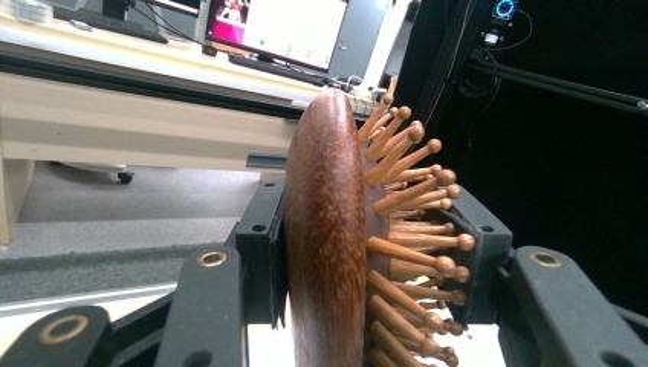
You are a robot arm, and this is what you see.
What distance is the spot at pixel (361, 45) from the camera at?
About 466.4 cm.
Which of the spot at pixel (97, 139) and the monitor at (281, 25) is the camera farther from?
The monitor at (281, 25).
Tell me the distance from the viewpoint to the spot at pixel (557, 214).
About 112.1 cm.
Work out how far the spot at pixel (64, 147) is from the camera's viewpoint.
About 108.3 cm.
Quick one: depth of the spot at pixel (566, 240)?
About 110.0 cm.
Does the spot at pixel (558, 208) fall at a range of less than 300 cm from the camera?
Yes.
